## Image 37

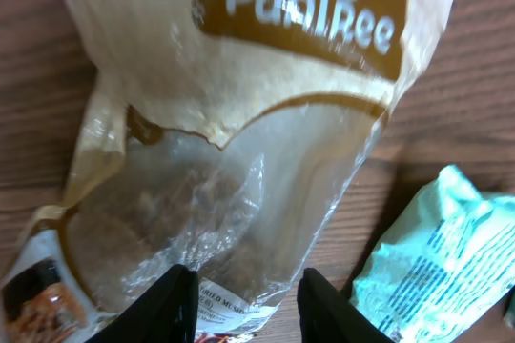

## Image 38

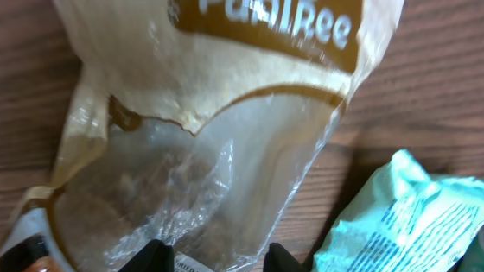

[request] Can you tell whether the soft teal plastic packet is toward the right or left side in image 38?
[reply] right
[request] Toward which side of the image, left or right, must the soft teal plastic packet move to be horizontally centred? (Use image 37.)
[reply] left
